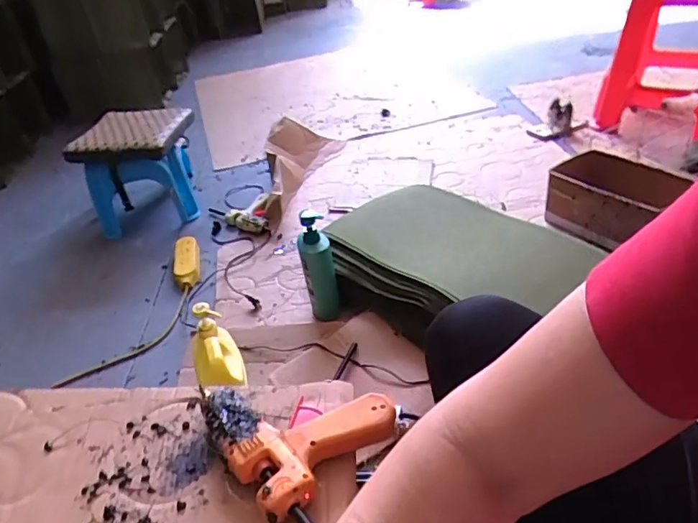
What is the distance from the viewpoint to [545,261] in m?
1.07

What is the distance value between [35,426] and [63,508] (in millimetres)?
117

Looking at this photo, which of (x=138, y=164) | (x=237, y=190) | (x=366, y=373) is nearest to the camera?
(x=366, y=373)

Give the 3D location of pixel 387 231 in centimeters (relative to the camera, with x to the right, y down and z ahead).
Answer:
(8.3, -6.4, 114.5)

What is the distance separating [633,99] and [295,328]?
1334mm

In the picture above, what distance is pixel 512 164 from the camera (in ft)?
5.40

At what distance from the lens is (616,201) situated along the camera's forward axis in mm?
1188

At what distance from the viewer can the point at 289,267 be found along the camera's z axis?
1.34 m

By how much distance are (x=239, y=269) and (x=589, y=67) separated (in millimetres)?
2081

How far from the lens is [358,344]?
106.0 centimetres

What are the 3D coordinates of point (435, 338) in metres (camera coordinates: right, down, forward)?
(0.091, 0.081, 0.560)

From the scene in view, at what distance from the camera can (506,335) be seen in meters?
0.54

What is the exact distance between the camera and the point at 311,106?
6.727 feet

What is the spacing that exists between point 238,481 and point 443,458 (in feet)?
0.92

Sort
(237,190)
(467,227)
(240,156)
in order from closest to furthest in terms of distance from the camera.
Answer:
(467,227), (237,190), (240,156)

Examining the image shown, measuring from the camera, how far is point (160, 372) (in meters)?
1.09

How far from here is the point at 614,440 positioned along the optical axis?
0.27 metres

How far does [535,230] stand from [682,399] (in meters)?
0.91

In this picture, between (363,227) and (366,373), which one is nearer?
(366,373)

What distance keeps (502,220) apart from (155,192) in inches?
36.72

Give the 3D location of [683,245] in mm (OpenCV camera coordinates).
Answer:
(144, -7, 233)

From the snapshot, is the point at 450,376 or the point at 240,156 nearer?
the point at 450,376

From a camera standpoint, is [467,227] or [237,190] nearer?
[467,227]
